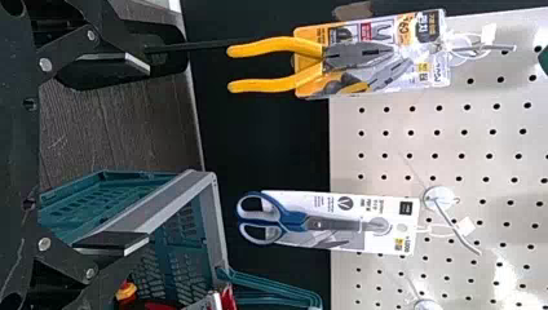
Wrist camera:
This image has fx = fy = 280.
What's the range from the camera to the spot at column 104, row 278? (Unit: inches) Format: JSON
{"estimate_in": 3.9}
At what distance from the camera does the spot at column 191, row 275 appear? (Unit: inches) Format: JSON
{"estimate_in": 14.3}
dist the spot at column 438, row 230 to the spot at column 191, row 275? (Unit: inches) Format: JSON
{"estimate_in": 13.0}
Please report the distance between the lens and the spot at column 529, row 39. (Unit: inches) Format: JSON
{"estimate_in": 11.5}
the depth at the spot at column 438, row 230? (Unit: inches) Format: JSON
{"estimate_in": 14.4}
